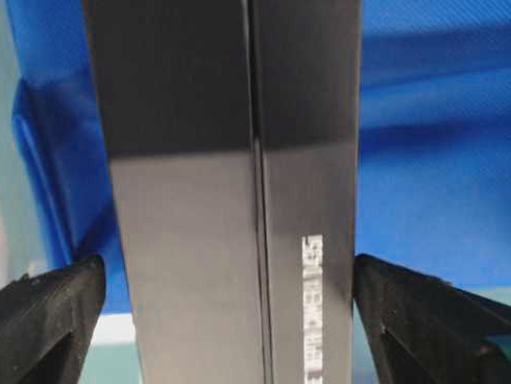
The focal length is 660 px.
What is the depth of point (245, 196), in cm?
14.2
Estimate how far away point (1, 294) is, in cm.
13.0
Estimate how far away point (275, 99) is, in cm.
13.2
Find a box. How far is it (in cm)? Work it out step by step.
Pixel: (229, 231)
Opposite edges: (122, 235), (354, 235)
Size in the image = 354 - 122 = 232 px
Real size ≈ 5.1 cm
Depth = focal length * real size / size in the image = 660 * 5.1 / 232 = 14.5 cm
